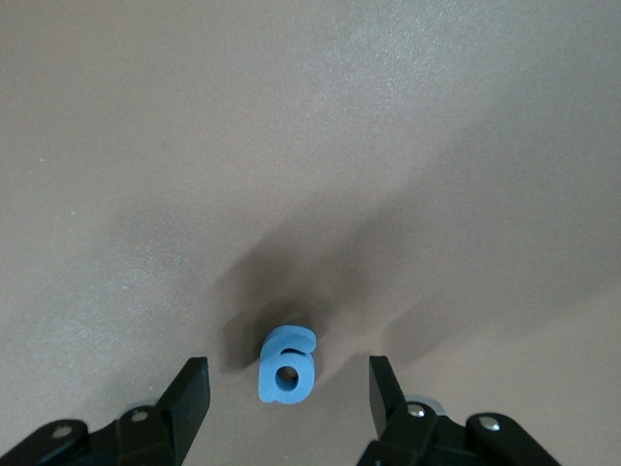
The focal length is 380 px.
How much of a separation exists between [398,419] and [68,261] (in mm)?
144

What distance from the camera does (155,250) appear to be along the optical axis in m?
0.157

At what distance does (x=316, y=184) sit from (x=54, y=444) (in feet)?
0.381

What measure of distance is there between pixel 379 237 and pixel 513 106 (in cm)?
7.4

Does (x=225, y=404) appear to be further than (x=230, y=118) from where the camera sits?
Yes

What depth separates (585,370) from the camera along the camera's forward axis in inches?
6.56

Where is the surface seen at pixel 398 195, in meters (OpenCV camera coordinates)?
(0.035, -0.016, 0.154)

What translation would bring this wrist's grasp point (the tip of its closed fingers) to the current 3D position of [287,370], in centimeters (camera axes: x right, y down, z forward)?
(0.0, 0.0, 0.2)

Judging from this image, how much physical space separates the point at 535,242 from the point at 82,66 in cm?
19.7

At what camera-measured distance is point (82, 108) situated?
14.8 centimetres

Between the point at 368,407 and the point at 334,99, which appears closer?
the point at 334,99

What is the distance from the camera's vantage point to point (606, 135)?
150 millimetres

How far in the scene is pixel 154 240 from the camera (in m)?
0.157

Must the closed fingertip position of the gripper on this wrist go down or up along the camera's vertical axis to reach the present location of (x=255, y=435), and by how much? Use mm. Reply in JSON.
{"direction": "down", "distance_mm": 33}

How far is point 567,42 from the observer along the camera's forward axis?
0.144 metres

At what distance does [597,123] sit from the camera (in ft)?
0.489

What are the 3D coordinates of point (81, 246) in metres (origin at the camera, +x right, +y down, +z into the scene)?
(-0.098, 0.005, 0.157)

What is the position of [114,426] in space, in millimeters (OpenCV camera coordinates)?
(-61, 59, 115)

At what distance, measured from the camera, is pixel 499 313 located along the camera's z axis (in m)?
0.162

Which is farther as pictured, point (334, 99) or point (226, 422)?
point (226, 422)

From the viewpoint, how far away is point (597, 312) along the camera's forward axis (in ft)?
0.532

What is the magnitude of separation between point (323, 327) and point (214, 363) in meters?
0.051

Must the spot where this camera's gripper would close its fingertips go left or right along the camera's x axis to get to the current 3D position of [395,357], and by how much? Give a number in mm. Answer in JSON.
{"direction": "right", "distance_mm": 47}

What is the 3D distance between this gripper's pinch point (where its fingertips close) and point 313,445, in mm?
41

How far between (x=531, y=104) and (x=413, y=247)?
0.239 feet
